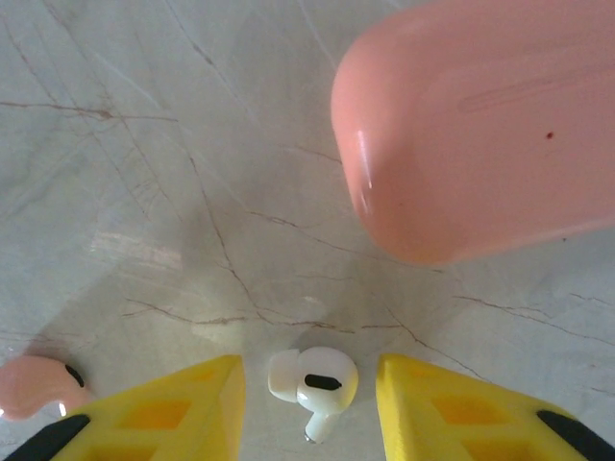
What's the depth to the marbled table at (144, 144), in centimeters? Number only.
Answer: 7.7
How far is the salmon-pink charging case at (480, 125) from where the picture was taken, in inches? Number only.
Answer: 2.2
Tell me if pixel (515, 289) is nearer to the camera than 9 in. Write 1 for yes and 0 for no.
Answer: 1
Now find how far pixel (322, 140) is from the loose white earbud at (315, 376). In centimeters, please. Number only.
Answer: 5.8
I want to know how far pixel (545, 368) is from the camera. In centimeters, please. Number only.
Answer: 10.1
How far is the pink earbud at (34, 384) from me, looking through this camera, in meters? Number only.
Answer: 0.093
